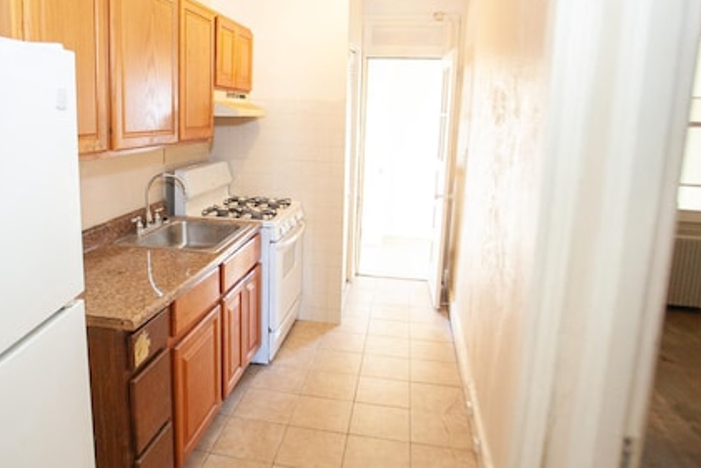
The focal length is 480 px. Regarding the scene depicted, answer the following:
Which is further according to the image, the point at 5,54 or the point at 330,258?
the point at 330,258

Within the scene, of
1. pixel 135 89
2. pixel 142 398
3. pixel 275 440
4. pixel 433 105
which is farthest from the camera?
pixel 433 105

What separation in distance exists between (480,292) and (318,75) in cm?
186

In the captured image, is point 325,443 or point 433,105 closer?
point 325,443

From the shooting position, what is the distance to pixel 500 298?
2.21 meters

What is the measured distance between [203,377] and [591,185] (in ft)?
5.99

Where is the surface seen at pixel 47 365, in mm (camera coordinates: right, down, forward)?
(-684, 294, 1048)

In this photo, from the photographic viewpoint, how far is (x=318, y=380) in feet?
10.0

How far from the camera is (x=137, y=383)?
1630 mm

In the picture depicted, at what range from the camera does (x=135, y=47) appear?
6.35 ft

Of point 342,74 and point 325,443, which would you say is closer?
point 325,443

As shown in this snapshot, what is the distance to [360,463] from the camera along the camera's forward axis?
2.38 m

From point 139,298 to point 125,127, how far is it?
747 millimetres

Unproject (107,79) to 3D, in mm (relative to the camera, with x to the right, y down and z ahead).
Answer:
(-963, -612, 1776)

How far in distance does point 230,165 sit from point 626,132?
120 inches

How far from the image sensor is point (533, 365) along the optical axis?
4.16 feet

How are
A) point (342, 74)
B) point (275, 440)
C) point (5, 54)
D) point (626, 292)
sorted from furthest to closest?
point (342, 74)
point (275, 440)
point (626, 292)
point (5, 54)

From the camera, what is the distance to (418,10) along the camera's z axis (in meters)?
4.10

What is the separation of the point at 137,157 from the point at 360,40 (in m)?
2.35

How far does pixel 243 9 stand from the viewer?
11.1 feet

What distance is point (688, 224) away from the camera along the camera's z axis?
173 inches

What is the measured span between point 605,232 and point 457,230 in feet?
10.6

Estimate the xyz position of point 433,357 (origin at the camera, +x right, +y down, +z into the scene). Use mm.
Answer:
(554, 834, 3446)
